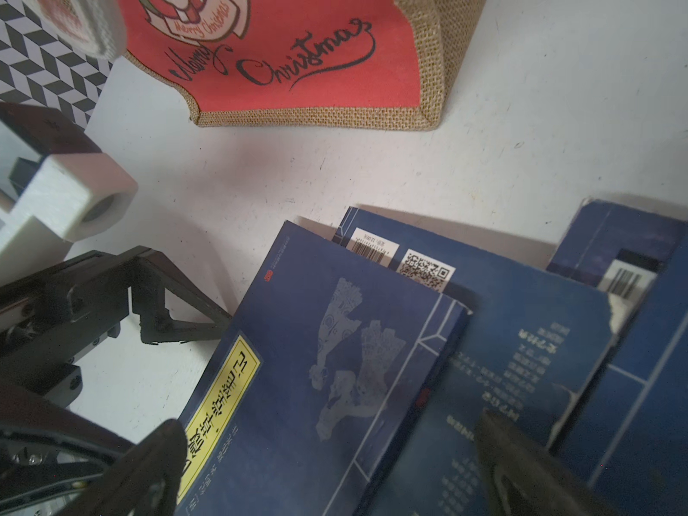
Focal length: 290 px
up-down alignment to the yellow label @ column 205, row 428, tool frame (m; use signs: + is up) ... -0.062
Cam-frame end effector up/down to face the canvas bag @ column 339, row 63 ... up
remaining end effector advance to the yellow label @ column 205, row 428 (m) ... 0.045
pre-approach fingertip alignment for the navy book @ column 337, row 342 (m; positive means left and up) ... -0.013, 0.000
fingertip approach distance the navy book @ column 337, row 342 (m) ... 0.041
